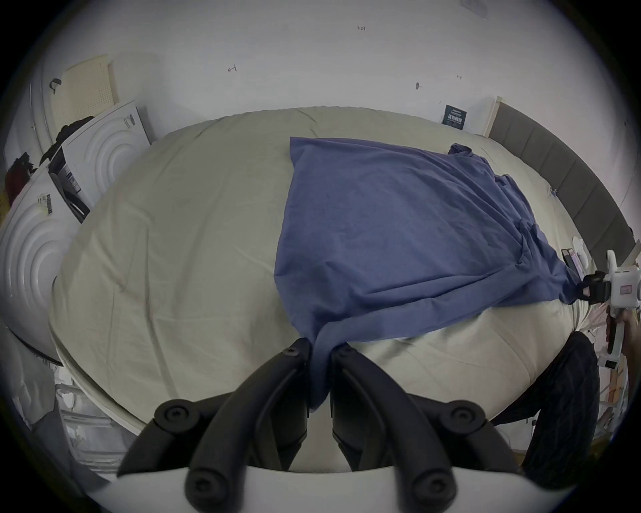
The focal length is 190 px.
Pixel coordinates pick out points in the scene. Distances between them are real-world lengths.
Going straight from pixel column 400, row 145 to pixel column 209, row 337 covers 56.3 cm.
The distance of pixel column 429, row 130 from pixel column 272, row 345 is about 86.3 cm.
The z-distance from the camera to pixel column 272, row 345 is 16.3 cm.
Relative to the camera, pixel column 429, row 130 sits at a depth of 56.9 cm.
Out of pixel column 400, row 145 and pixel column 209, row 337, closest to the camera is pixel column 209, row 337.
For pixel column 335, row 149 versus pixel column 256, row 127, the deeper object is pixel column 256, row 127.
